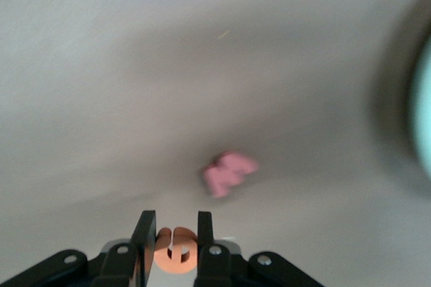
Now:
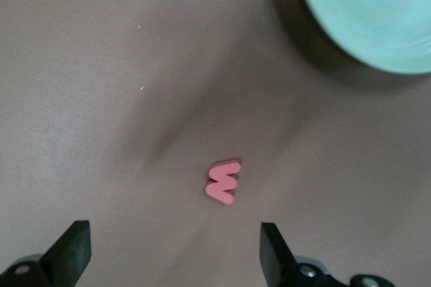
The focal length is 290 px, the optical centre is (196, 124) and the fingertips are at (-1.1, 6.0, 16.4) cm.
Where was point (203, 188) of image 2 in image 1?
[205, 168]
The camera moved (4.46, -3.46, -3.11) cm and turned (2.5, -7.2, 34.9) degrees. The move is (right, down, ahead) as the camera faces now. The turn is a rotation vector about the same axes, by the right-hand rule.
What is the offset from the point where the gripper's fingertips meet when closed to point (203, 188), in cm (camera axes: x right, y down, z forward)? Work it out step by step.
Same point in image 1: (205, 168)
Lens distortion: small
With the camera's turn undone = (205, 168) rotated by (-2.5, 7.2, -34.9) degrees = (268, 157)
Parallax in x = 268 - 203 = 65 px
Pixels from centre = 268 - 196 = 72 px
Depth = (focal length × move right - pixels from centre × move ahead) / parallax = (290 × 4.46 - 72 × (-3.11)) / 65 = (1293.4 - (-223.92)) / 65 = 1517.32 / 65 = 23.3 cm
Right of the camera = (x - centre x) × depth / focal length = (203 - 196) × 23.3 / 290 = 0.6 cm
Down from the camera = (y - centre y) × depth / focal length = (188 - 124) × 23.3 / 290 = 5.1 cm
From the fingertips = (right, down, depth) - fingertips = (0.6, 5.1, 23.3) - (-1.1, 6.0, 16.4) = (1.7, -0.9, 6.9) cm
Between the fingers? no
